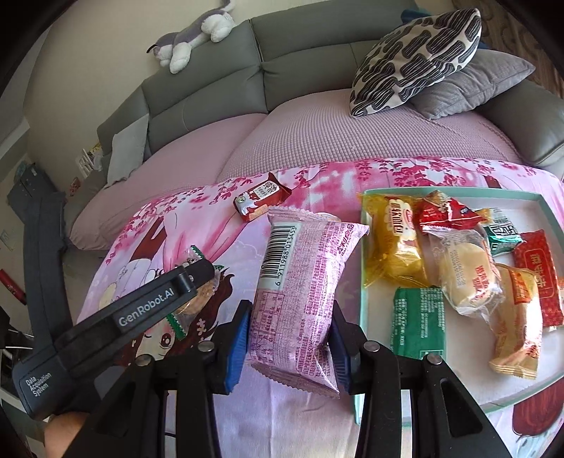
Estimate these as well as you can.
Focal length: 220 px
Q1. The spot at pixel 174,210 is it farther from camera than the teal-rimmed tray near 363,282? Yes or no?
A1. Yes

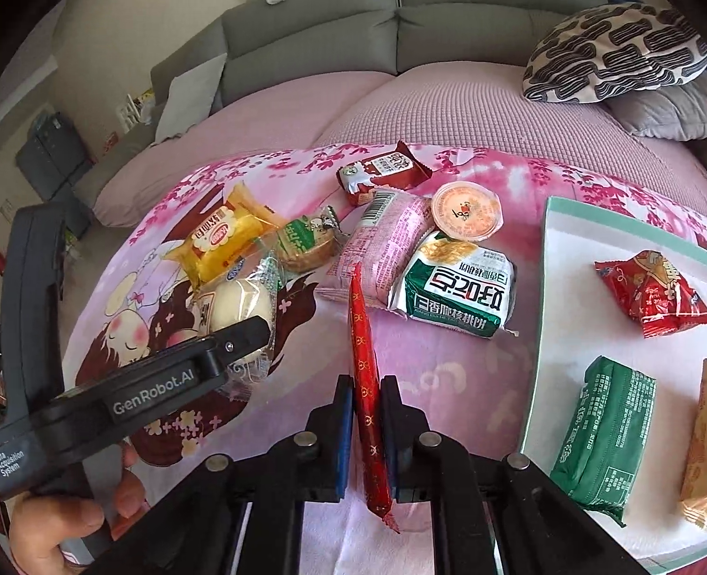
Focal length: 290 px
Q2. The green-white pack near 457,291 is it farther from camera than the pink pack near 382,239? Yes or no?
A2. No

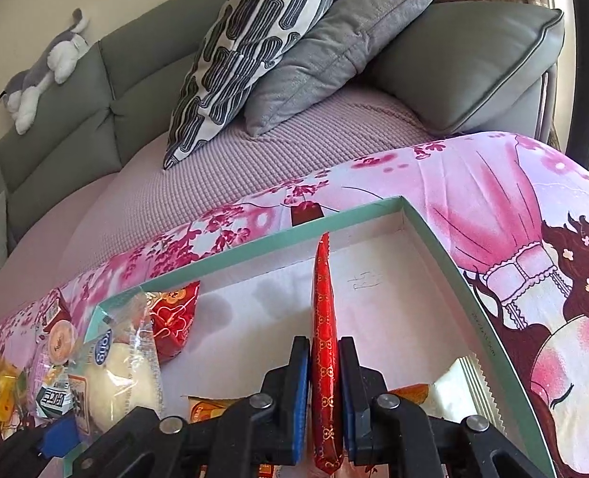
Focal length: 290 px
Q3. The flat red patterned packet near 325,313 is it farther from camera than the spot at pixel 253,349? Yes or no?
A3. No

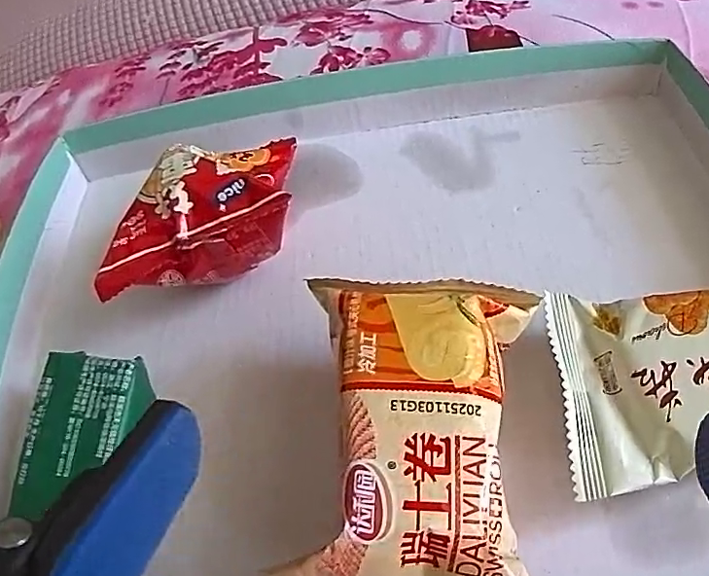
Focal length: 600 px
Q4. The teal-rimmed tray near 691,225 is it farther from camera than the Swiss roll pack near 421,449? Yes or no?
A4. Yes

